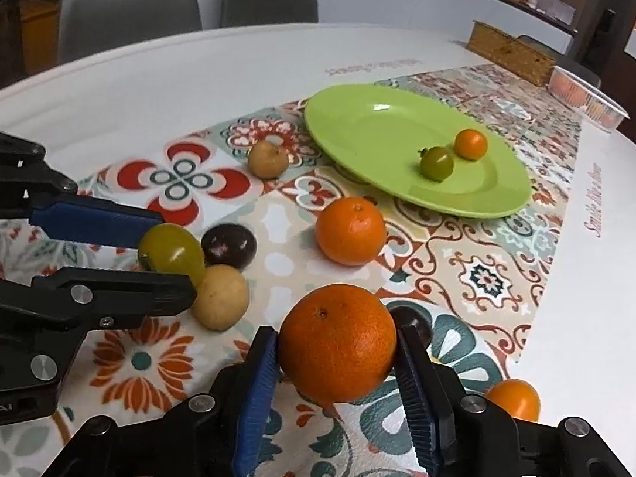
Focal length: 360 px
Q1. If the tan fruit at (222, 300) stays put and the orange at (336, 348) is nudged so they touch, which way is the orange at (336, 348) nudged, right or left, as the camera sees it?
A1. left

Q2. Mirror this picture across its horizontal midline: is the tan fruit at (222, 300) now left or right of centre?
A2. left

